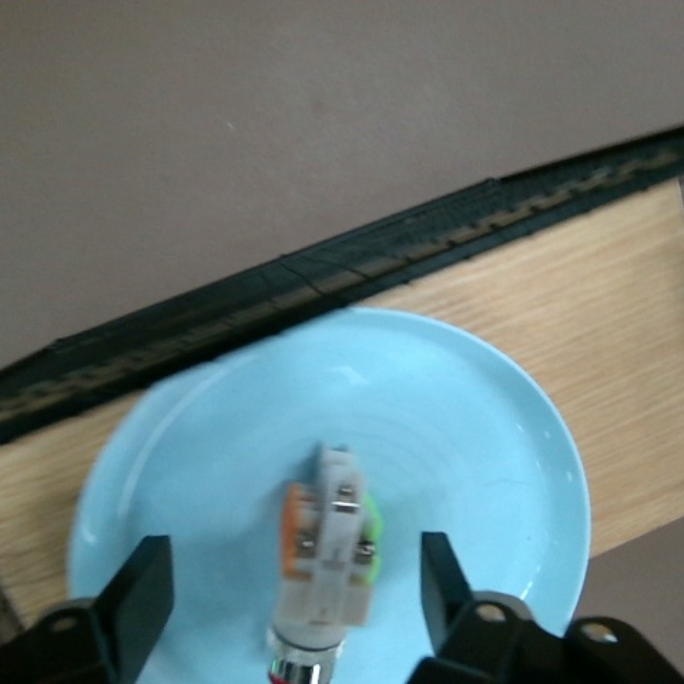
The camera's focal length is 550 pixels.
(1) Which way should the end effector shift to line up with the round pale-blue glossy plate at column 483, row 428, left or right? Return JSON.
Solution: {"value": "right"}
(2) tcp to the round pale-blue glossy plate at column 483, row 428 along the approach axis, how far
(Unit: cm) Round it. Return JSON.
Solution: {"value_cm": 4}
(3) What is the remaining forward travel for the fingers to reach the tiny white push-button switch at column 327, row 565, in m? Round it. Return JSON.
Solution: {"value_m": 0.01}
